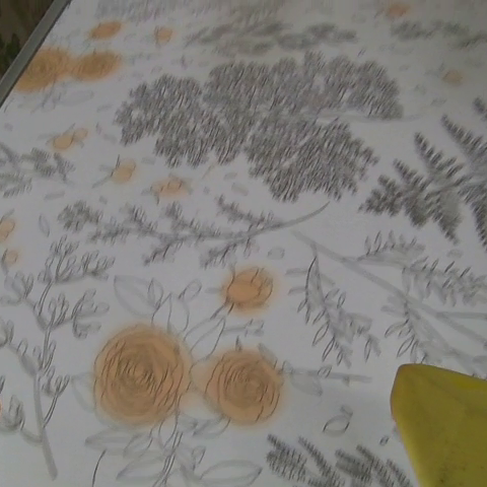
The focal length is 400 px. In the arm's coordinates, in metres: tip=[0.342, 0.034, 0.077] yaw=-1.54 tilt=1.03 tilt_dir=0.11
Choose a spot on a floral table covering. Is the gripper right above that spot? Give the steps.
Floral table covering: pixel (224, 212)
Going straight down, the gripper lands at: (216, 426)
Offset right in the image ≈ 0.009 m
Offset up in the image ≈ 0.094 m
Image right, in the arm's axes = (cos(yaw), sin(yaw)) = (cos(-1.54), sin(-1.54)) = (0.031, -1.000)
Image up, in the arm's axes = (-sin(yaw), cos(yaw)) = (1.000, 0.031)
Move = offset right × image right + offset up × image up = 0.009 × (0.031, -1.000) + 0.094 × (1.000, 0.031) = (0.094, -0.006) m
Goal = tip + move = (0.342, 0.034) + (0.094, -0.006) = (0.436, 0.028) m
Distance to move = √(0.094² + (-0.006)²) = 0.094 m
Lined up (within 0.02 m)? 0.094 ≥ 0.02, so no
